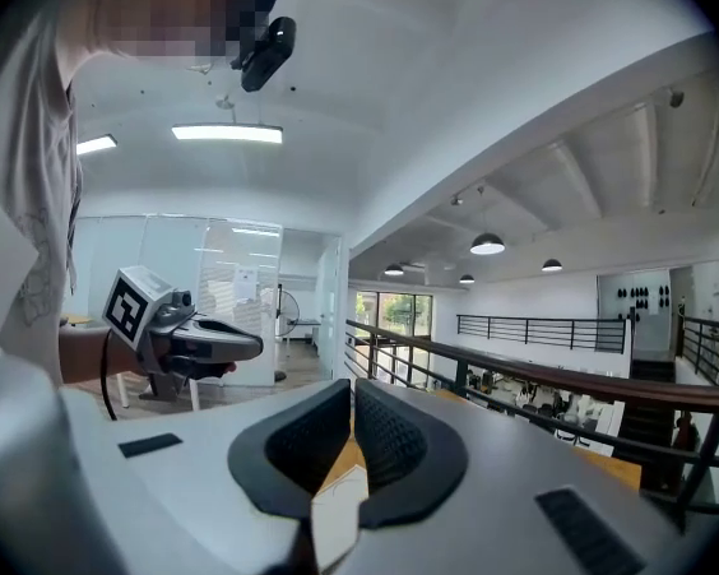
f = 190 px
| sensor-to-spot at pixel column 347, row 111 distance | 1.9 m |
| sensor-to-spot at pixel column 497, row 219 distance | 4.1 m |
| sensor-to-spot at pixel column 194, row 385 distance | 1.3 m |
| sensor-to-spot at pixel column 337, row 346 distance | 2.7 m |
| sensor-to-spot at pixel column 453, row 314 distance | 7.4 m |
